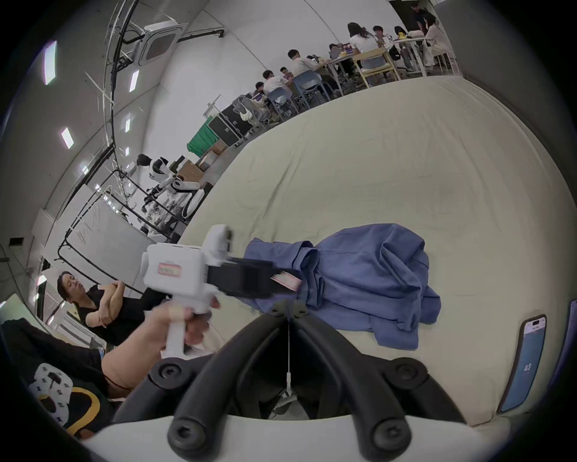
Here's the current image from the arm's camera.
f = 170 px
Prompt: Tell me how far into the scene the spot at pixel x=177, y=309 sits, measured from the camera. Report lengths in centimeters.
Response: Roughly 19 cm from the viewpoint.

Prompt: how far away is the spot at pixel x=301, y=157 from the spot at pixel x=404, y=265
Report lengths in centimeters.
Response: They're about 60 cm apart.

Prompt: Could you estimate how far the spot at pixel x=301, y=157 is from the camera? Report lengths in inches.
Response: Around 26 in.

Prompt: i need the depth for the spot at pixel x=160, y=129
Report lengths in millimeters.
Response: Roughly 7061 mm from the viewpoint.

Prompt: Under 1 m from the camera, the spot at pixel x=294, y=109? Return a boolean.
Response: False

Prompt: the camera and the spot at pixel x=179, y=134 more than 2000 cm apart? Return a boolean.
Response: False

